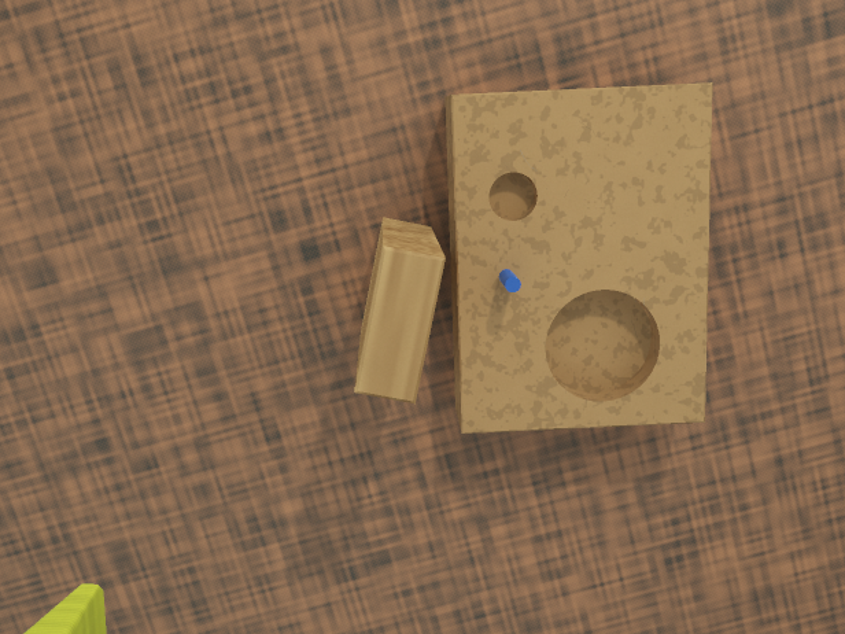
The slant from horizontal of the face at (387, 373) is 0°.
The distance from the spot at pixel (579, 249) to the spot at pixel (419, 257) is 3 inches.
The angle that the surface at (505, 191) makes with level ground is 0°.
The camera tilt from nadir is 11°.
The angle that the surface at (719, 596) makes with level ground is 0°.
